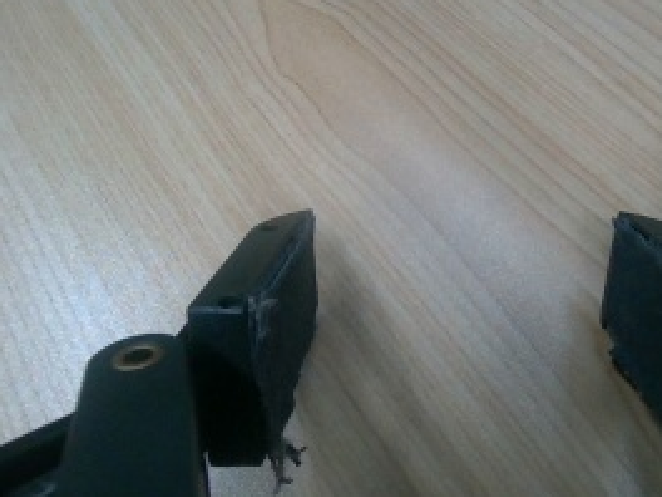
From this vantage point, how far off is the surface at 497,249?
4.4 inches
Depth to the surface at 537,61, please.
5.4 inches
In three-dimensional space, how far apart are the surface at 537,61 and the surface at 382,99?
1.7 inches
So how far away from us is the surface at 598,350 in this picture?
3.9 inches
